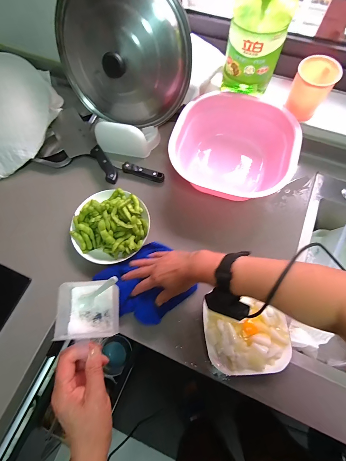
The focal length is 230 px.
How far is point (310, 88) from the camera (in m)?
0.485
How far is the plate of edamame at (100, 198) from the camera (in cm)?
50.8
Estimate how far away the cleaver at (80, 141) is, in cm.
60.3
